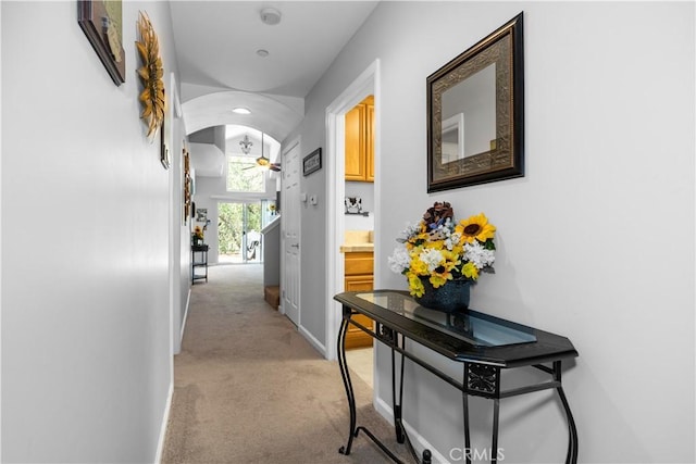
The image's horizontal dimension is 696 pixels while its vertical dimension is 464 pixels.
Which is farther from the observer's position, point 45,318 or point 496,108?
point 496,108

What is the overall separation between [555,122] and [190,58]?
2.82 m

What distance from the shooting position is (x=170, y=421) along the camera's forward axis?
2180 millimetres

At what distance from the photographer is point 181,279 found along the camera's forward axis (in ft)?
12.6

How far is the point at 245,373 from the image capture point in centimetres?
292

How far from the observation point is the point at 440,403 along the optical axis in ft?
5.84

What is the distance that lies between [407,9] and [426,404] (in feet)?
6.69

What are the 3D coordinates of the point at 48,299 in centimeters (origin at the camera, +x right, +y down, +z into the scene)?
(-46, 10, 59)

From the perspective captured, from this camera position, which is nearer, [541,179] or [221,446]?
[541,179]

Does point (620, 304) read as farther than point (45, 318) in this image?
Yes

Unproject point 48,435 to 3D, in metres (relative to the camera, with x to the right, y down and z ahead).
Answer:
(-0.46, 0.31, 0.59)

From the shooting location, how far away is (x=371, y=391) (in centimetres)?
264

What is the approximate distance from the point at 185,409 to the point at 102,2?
2242 millimetres

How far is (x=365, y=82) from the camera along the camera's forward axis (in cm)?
254

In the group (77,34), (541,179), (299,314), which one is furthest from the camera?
(299,314)

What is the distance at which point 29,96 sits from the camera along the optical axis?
1.76 feet

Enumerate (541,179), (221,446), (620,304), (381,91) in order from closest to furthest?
(620,304) < (541,179) < (221,446) < (381,91)

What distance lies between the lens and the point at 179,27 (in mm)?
2584

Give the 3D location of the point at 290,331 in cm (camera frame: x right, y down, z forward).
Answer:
(-61, 106, 407)

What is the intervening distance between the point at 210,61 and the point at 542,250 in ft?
9.46

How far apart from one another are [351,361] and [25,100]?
3043mm

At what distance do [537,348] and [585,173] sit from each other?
523 millimetres

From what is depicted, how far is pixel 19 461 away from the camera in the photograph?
50 cm
